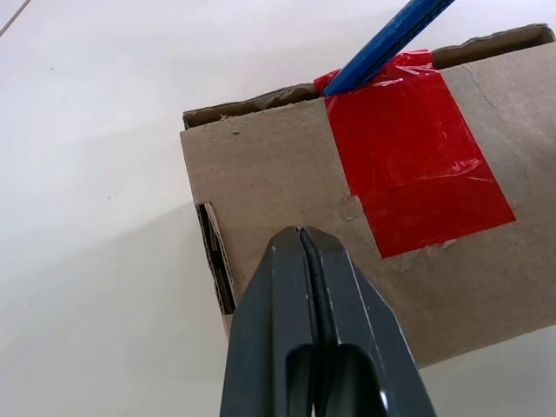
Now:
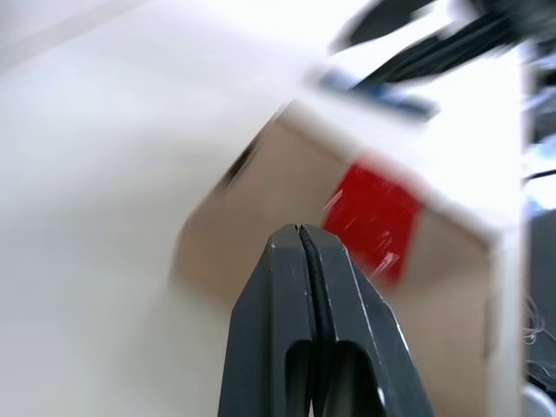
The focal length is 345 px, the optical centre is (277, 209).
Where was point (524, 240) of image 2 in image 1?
out of view
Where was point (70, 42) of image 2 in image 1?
[20, 88]
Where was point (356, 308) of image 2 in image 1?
on the gripper
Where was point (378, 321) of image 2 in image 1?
on the gripper
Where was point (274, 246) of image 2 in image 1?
on the gripper
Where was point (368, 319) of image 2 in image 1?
on the gripper
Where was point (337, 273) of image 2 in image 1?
on the gripper
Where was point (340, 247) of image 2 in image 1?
on the gripper
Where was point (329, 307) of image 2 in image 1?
on the gripper
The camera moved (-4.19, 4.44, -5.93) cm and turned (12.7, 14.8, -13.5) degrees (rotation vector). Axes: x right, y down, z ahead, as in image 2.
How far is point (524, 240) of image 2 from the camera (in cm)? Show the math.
Same point in image 1: out of view, so can't triangulate
Depth ≈ 26.0 cm
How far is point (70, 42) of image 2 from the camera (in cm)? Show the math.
Same point in image 1: (20, 88)
Lens distortion: small
With the camera's turn undone = (20, 88) rotated by (-12.7, -14.8, 13.5) degrees = (-86, 73)
Shift in x = -86 - 70 = -156 px
Pixels from centre = -86 - 277 = -363 px
Depth = (focal length × move right - pixels from centre × move ahead) / shift = (345 × (-4.19) - (-363) × (-5.93)) / (-156) = (-1445.55 - 2152.59) / (-156) = -3598.14 / (-156) = 23.1 cm
